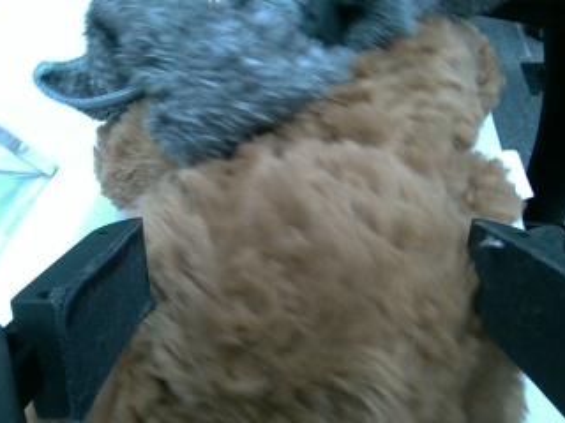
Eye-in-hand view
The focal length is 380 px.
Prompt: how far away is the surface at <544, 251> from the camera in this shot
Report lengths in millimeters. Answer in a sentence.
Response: The range from the camera to the surface at <544, 251> is 76 millimeters.

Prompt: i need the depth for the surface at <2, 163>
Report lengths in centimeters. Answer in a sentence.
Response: The surface at <2, 163> lies at roughly 26.4 centimeters from the camera.

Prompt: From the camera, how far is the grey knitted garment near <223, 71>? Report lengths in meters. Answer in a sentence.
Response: Along the camera's viewing axis, the grey knitted garment near <223, 71> is 0.120 meters out.

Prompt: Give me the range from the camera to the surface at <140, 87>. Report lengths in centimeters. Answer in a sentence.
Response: In camera coordinates, the surface at <140, 87> has a depth of 13.1 centimeters.

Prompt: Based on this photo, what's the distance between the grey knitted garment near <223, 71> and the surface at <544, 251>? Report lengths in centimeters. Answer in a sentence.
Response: The grey knitted garment near <223, 71> and the surface at <544, 251> are 9.8 centimeters apart.

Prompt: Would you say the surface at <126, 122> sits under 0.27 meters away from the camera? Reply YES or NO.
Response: YES

